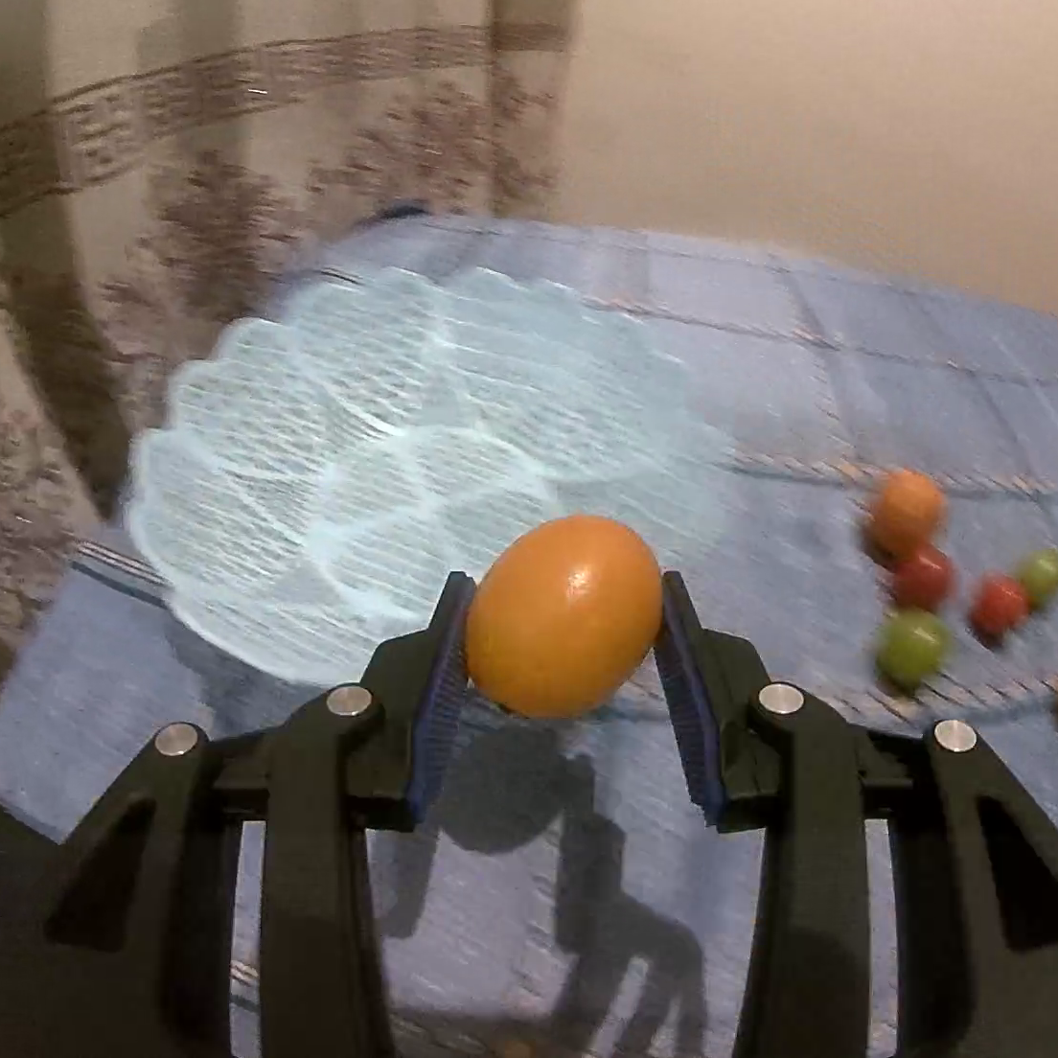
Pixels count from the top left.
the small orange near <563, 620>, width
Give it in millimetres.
33 millimeters.
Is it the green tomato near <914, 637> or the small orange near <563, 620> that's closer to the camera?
The small orange.
